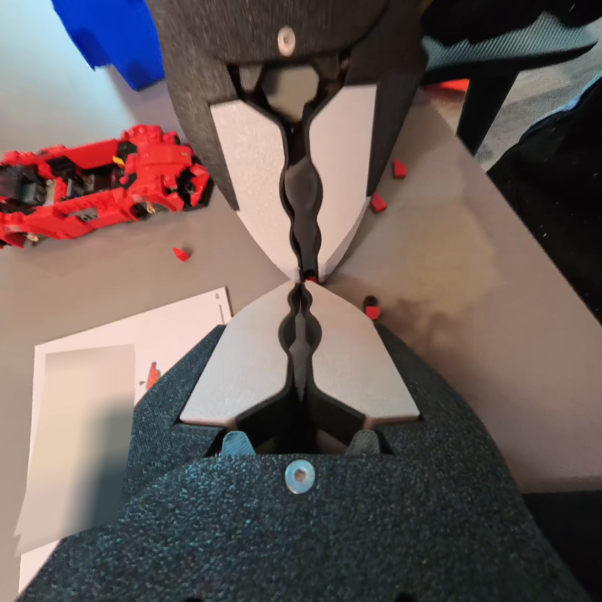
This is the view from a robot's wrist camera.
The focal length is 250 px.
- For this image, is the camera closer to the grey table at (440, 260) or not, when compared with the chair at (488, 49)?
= yes
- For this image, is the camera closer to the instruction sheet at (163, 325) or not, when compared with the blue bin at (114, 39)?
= yes
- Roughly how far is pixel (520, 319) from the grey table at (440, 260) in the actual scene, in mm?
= 54
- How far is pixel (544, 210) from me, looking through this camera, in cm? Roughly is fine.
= 19
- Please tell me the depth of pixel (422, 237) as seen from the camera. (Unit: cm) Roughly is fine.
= 17
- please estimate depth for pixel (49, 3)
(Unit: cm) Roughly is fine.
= 32
